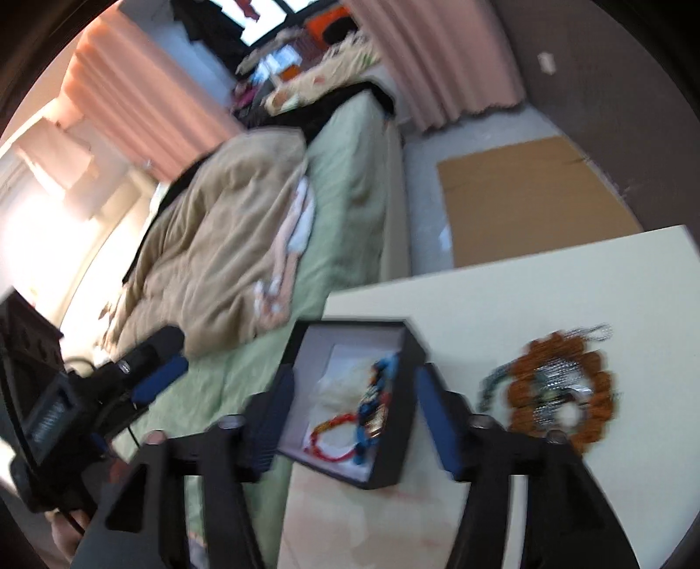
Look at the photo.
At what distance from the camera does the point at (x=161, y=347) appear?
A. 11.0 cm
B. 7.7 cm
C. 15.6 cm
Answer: A
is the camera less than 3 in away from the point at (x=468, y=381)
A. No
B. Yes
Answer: A
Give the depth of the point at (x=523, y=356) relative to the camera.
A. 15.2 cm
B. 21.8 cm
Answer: A
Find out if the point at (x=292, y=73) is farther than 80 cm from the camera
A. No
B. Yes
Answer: B
